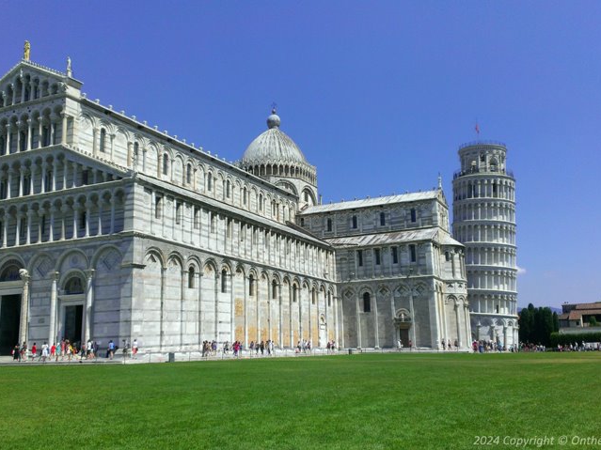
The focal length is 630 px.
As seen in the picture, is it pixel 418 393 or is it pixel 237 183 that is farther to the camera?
pixel 237 183

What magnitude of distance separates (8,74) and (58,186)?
11.3m

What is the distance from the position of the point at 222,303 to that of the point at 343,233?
98.0 ft

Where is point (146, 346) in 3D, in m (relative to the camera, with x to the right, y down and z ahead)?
(-10.25, 8.06, 41.69)

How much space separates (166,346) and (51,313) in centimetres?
848

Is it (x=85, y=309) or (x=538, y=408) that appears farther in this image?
(x=85, y=309)

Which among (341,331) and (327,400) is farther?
(341,331)

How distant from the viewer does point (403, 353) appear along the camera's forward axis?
53.0 meters

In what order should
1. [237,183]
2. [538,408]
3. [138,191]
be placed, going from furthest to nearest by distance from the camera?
[237,183]
[138,191]
[538,408]

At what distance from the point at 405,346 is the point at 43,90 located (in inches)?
1720

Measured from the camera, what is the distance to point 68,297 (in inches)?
1732

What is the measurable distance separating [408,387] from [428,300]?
51.2 metres

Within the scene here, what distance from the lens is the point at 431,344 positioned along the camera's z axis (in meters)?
66.4

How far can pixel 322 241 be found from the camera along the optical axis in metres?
71.7

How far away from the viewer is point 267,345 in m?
54.2

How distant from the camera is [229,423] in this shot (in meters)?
11.6

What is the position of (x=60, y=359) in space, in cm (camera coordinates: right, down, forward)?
(-1518, 852, 3963)

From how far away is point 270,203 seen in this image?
240 ft

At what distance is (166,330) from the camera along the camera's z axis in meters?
43.5

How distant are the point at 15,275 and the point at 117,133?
13.8 metres

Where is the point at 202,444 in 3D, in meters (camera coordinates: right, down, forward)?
(-1.53, 3.43, 9.80)

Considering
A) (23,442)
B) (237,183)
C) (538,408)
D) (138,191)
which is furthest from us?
(237,183)

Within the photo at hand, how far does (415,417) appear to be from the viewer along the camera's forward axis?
1196 cm
